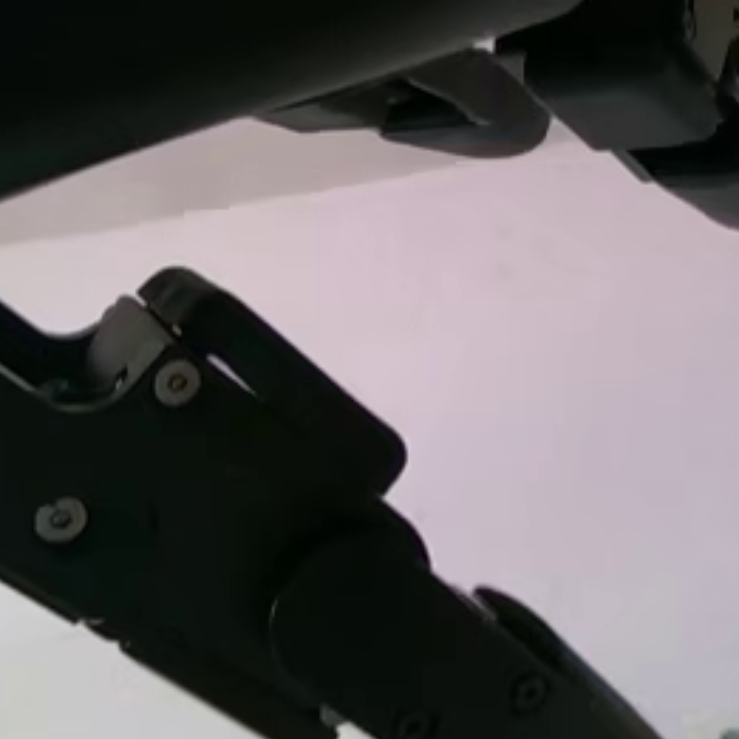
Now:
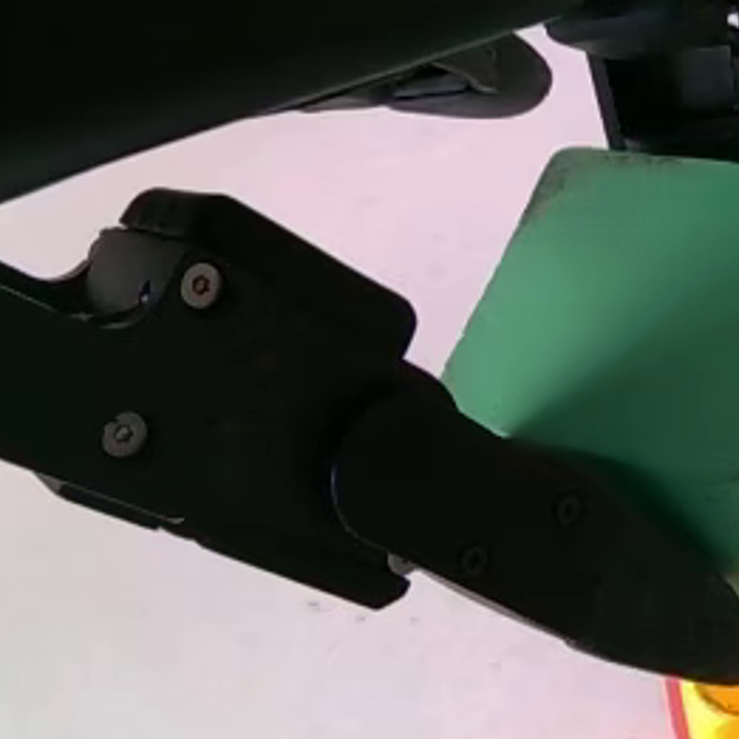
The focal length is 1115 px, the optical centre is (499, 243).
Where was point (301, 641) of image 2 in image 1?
out of view
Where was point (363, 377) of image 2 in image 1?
on the gripper
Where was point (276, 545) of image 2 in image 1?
on the gripper
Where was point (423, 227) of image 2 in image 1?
out of view
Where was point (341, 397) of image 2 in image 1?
on the gripper
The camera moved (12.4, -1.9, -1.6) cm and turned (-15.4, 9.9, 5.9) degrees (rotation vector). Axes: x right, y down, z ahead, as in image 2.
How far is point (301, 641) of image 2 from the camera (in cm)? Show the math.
Same point in image 1: out of view, so can't triangulate
Estimated depth ~ 26.5 cm
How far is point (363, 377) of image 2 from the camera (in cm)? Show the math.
Same point in image 1: it moves with the camera, so can't triangulate
Estimated depth ~ 9.3 cm
